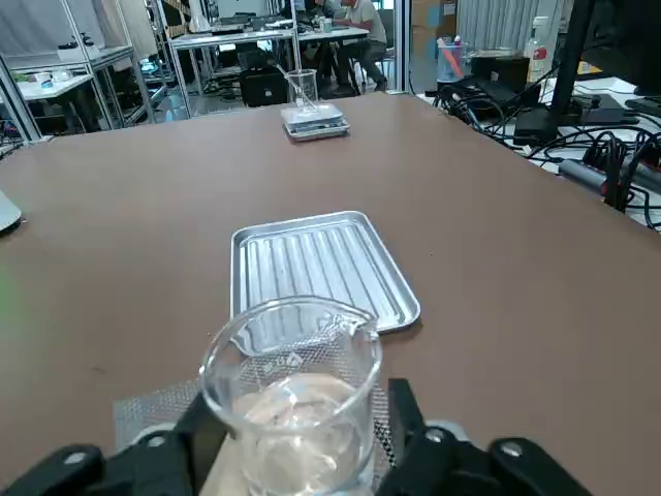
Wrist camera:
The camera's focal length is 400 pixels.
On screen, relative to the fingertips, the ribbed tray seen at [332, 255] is higher.
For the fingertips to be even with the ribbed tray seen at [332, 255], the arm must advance 36.9 cm.
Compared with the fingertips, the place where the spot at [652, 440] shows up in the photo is lower.
